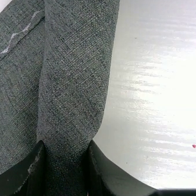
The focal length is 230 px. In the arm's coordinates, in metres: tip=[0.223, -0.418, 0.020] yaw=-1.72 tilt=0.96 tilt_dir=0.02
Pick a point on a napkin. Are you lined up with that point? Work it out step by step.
Napkin: pixel (70, 81)
Going straight down, the gripper lands at: (65, 144)
Offset right in the image: about 0.010 m
Offset up in the image: about 0.036 m
Image right, in the arm's axes = (cos(yaw), sin(yaw)) = (cos(-1.72), sin(-1.72)) = (-0.149, -0.989)
Image up, in the arm's axes = (-sin(yaw), cos(yaw)) = (0.989, -0.149)
Move = offset right * image right + offset up * image up = 0.010 * (-0.149, -0.989) + 0.036 * (0.989, -0.149) = (0.034, -0.015) m
Goal = tip + move = (0.223, -0.418) + (0.034, -0.015) = (0.257, -0.433) m
Length of the move = sqrt(0.034^2 + (-0.015)^2) = 0.037 m
Lined up (within 0.02 m)? 0.037 >= 0.02, so no
